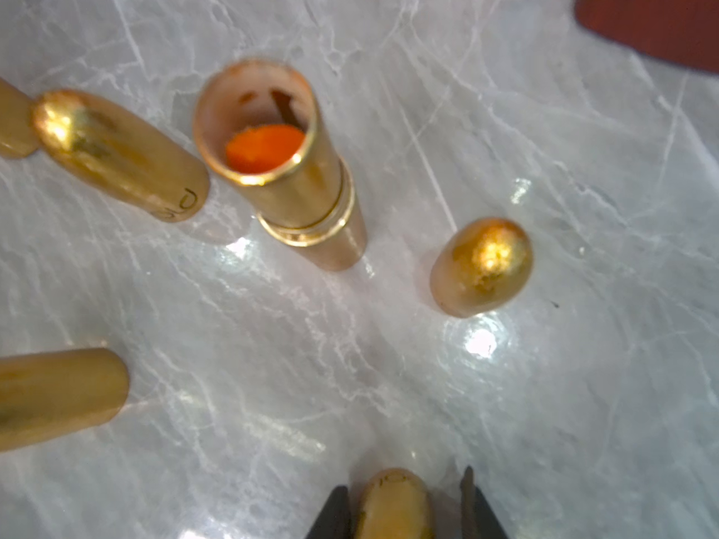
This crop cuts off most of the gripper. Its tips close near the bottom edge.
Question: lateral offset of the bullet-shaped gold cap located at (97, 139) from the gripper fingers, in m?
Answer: Roughly 0.063 m to the left.

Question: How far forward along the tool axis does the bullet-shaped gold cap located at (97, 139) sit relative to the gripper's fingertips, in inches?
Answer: Something like 0.7 in.

